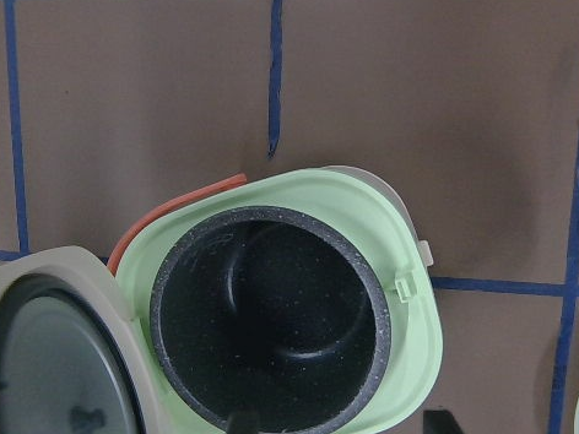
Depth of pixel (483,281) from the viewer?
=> 0.46 m
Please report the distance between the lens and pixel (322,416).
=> 0.34 m
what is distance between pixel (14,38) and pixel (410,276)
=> 0.42 m
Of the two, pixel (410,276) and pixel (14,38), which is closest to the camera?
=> pixel (410,276)
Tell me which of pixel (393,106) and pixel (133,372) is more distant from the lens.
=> pixel (393,106)
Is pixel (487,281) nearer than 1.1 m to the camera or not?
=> yes
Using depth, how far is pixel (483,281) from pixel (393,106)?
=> 0.16 m
